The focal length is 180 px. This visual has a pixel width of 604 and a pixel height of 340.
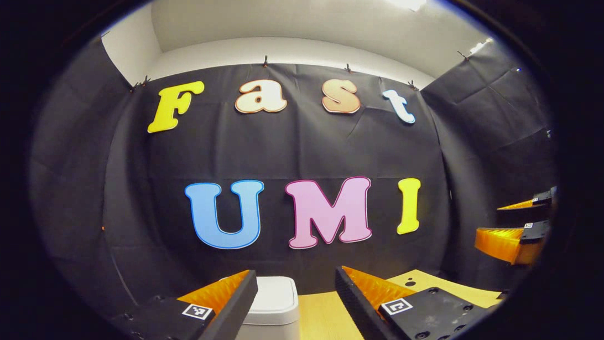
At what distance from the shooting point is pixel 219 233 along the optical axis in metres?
0.609

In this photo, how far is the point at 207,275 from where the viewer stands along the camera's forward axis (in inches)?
22.71

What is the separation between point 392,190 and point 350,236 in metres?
0.300

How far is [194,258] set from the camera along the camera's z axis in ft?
1.917

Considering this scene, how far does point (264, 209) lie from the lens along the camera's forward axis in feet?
2.169

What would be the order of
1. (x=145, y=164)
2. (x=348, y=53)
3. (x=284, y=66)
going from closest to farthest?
(x=145, y=164)
(x=284, y=66)
(x=348, y=53)

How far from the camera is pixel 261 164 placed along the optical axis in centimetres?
69.1

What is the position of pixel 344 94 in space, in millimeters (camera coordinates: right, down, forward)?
(226, -445, 828)

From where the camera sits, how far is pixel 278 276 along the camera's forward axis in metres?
0.618

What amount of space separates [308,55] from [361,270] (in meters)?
1.456

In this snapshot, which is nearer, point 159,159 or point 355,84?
point 159,159

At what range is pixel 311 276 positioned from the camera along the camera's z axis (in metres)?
0.634

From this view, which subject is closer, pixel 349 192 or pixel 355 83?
pixel 349 192

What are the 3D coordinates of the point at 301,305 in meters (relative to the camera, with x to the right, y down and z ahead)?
(0.008, 0.662, 0.549)

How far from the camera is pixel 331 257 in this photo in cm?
65.3

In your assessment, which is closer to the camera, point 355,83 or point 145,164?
point 145,164

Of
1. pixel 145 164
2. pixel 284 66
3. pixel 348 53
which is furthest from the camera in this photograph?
pixel 348 53

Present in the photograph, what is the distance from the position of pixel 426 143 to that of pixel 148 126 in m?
1.524

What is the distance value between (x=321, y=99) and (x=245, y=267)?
92.2 centimetres

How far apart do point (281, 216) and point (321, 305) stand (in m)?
0.494

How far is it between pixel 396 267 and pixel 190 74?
5.430 ft

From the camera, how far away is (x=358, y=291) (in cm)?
8.7

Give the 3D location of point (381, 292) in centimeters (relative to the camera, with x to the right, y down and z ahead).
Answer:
(5.4, 8.9, 8.0)
